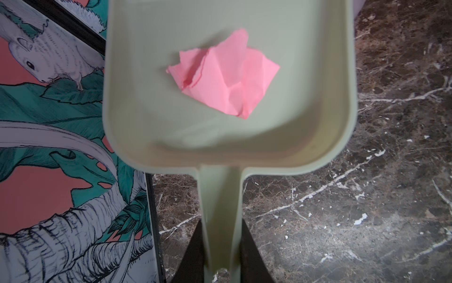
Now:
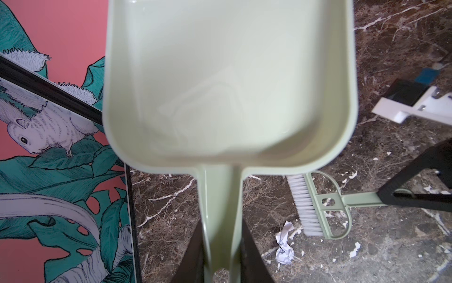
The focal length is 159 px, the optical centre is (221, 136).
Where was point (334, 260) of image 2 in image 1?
[338, 224]
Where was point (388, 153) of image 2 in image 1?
[426, 136]
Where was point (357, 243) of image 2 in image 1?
[364, 214]
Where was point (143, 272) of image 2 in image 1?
[158, 208]
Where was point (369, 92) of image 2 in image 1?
[428, 63]
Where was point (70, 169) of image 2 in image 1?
[83, 105]
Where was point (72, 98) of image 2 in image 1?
[76, 20]
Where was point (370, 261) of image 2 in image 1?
[372, 230]
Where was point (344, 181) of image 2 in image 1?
[368, 157]
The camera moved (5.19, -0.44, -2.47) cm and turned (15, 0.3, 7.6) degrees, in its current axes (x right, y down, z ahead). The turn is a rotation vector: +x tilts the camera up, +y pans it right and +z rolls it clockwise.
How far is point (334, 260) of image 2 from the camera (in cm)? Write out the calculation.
Same point in image 1: (338, 224)
Lens distortion: small, but non-square pixels can throw off triangulation
Depth by eye ≈ 31.0 cm
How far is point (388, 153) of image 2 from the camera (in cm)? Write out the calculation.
Same point in image 1: (426, 136)
Lens distortion: small
Corrected for the turn = (426, 136) rotated by (-15, -0.3, -7.6) degrees = (427, 150)
Shift in x = 427 - 388 = 39 px
Pixels from centre = 427 - 221 = 206 px
Depth = (focal length × move right - pixels from centre × move ahead) / shift = (159 × 5.19 - 206 × (-2.47)) / 39 = (825.21 - (-508.82)) / 39 = 1334.03 / 39 = 34.2 cm
